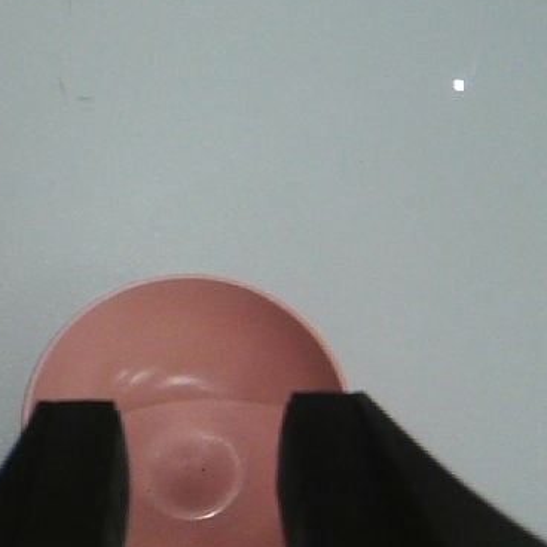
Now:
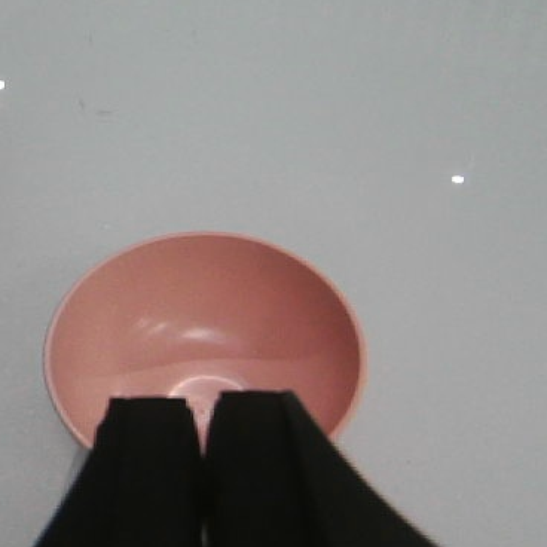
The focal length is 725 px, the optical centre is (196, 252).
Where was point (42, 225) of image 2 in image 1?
[21, 240]
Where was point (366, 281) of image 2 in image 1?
[352, 313]
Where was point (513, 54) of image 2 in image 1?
[517, 40]
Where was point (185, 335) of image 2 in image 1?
[167, 381]
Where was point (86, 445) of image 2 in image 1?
hidden
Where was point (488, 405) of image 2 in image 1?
[465, 456]
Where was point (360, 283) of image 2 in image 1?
[346, 315]
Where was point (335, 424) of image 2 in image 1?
hidden
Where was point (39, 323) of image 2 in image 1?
[19, 355]
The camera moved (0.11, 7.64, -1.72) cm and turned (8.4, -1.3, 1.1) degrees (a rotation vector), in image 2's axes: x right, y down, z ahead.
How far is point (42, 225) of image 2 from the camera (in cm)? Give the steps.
Match in image 1: (21, 240)
Lens distortion: small
Without the rotation = (21, 240) rotated by (-8.4, 1.3, -1.1) degrees = (38, 350)
Disparity in y = 350 - 225 = 125 px
Pixels from centre = 350 - 252 = 98 px
Depth = (focal length · move down - pixels from centre · move ahead) / disparity = (725 · 7.64 - 98 · (-1.72)) / 125 = (5539 - (-168.56)) / 125 = 5707.56 / 125 = 45.7 cm
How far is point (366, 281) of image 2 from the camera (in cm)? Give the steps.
Match in image 1: (352, 313)
Lens distortion: small
Without the rotation = (352, 313) rotated by (-8.4, 1.3, -1.1) degrees = (375, 419)
Disparity in y = 419 - 281 = 138 px
Pixels from centre = 419 - 252 = 167 px
Depth = (focal length · move down - pixels from centre · move ahead) / disparity = (725 · 7.64 - 167 · (-1.72)) / 138 = (5539 - (-287.24)) / 138 = 5826.24 / 138 = 42.2 cm
